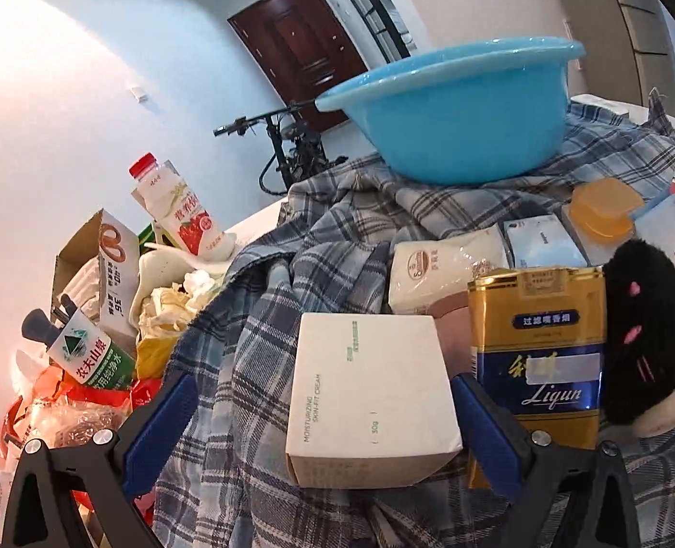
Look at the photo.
Prompt: I'm trying to tell which is farther from the camera, pixel column 297, row 407 or pixel column 327, row 287.
Response: pixel column 327, row 287

Prompt: At which pixel can you see a gold cigarette pack, and how far away, in mm?
Response: column 543, row 357, 83 mm

Prompt: Please tell me the depth of the white cream box as seen from the camera.
Response: ~87 mm

Prompt: How far away does pixel column 199, row 420 sit from the point where this was shot?
Response: ~163 mm

Prompt: Give the pixel coordinates of the blue plastic basin.
Response: column 456, row 112

